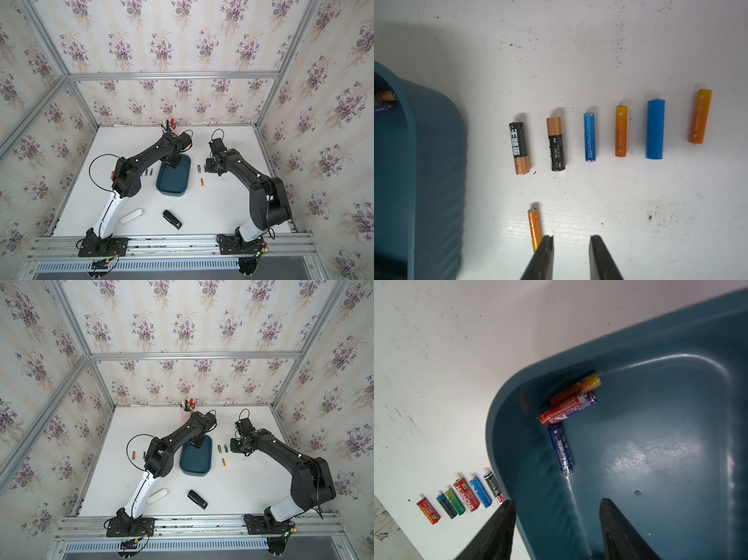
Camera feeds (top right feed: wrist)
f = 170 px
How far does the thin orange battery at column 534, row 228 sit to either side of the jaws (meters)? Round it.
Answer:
Left: 0.03m.
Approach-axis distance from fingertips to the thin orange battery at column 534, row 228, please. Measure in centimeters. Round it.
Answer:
6cm.
